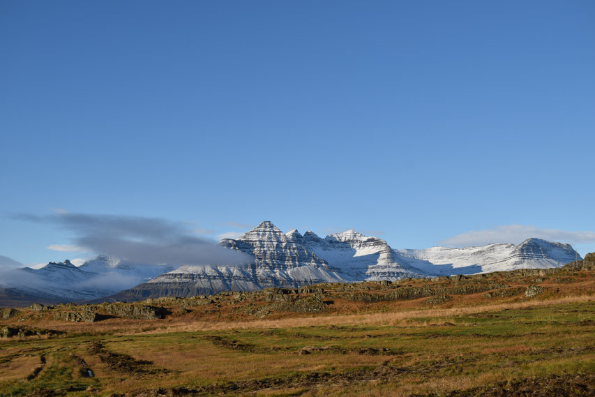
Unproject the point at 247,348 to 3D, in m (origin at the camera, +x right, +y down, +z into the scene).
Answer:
(-5.78, 17.27, 51.81)

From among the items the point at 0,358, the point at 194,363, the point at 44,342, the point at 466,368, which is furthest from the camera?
the point at 44,342

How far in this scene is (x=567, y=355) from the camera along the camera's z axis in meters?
27.9

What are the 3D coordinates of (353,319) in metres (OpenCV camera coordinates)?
(9.32, 20.16, 75.19)

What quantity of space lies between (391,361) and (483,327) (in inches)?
798

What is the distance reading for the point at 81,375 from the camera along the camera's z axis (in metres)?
40.6

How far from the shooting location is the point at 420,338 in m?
45.3

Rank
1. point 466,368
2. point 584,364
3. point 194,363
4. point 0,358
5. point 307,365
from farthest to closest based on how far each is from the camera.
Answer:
point 0,358 > point 194,363 > point 307,365 > point 466,368 > point 584,364

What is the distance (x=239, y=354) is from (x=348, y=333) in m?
15.8

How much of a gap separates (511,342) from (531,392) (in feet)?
63.2

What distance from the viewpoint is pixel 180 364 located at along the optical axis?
43656 mm

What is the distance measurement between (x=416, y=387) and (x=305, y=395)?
5937 mm

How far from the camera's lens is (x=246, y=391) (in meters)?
27.8

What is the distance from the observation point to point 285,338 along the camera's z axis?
192 ft

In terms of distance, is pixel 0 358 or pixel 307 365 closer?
pixel 307 365

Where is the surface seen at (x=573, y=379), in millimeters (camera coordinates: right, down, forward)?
(12734, 8382, 20797)

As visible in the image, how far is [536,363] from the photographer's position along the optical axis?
998 inches

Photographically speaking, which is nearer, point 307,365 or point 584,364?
point 584,364

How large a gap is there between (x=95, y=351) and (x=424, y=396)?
50203 millimetres

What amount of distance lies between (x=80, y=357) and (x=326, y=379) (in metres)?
36.4

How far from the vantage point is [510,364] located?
2691cm

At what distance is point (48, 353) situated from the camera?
5869 cm

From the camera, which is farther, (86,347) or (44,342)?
(44,342)
